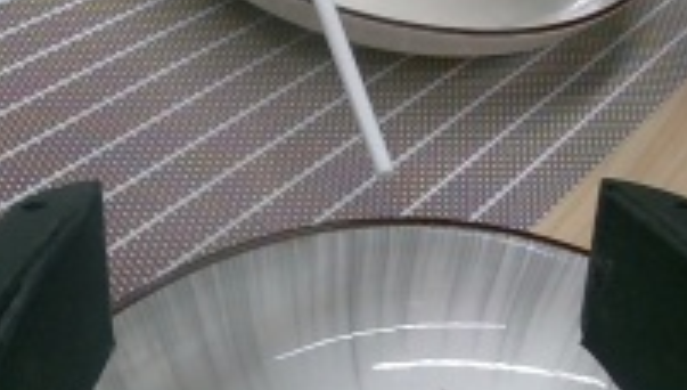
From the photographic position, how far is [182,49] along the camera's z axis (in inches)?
8.44

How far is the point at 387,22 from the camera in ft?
0.63

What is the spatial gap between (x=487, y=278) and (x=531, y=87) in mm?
106

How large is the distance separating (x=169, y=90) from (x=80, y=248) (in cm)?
12.7

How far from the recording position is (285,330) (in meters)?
0.14

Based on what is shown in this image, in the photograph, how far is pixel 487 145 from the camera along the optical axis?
218mm

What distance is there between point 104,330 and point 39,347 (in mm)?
22

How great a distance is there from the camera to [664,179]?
0.23m

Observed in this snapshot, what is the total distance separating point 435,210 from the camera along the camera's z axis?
200 mm

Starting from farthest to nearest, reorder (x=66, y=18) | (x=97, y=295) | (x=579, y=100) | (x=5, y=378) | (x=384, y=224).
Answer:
1. (x=579, y=100)
2. (x=66, y=18)
3. (x=384, y=224)
4. (x=97, y=295)
5. (x=5, y=378)

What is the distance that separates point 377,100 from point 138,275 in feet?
0.29

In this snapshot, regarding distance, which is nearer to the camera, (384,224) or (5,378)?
(5,378)

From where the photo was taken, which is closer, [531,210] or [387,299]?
[387,299]

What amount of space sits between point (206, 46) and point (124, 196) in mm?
59

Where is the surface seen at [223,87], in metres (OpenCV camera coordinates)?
(-0.034, -0.031, 0.210)

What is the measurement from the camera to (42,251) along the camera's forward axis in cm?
7.6

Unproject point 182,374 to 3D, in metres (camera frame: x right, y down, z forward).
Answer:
(-0.029, 0.032, 0.130)

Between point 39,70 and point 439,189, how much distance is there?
0.376 feet

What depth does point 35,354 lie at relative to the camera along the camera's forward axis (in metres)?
0.07

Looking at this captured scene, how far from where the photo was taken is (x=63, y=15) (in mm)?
212

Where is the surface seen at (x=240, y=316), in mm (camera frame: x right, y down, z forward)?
(-19, 22, 134)

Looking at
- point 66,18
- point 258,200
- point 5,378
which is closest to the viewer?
point 5,378
